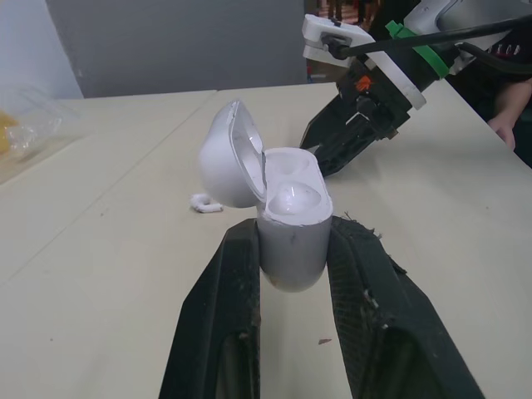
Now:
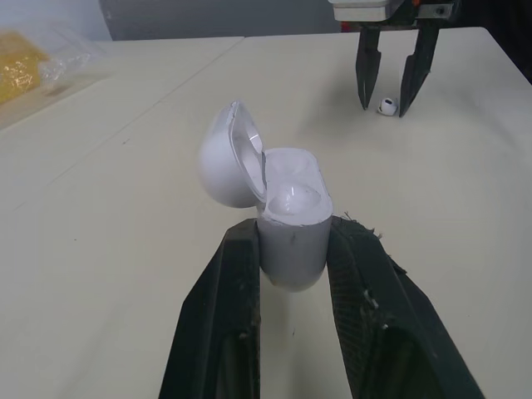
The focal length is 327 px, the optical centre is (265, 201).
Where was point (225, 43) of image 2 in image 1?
[197, 98]
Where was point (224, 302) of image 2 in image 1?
on the gripper
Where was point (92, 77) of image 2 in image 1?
[65, 140]
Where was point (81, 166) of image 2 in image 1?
[56, 239]
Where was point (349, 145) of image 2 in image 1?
hidden
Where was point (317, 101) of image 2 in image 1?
hidden
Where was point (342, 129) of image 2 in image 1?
hidden
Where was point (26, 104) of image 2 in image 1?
out of view
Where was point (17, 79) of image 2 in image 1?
out of view
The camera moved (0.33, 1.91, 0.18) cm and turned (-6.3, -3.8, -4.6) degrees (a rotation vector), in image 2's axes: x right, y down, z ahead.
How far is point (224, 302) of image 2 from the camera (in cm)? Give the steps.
Same point in image 1: it moves with the camera, so can't triangulate
Depth: about 6.4 cm
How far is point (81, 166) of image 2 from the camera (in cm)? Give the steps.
Same point in image 1: (56, 239)
Lens distortion: small
Without the rotation = (56, 239) rotated by (6.3, 3.8, 4.6) degrees = (85, 187)
Parallax in y = 187 - 166 = 21 px
Pixels from centre = 187 - 201 = -14 px
Depth = (focal length * move down - pixels from centre * move ahead) / parallax = (327 * 1.91 - (-14) * 0.18) / 21 = (624.57 - (-2.52)) / 21 = 627.09 / 21 = 29.9 cm
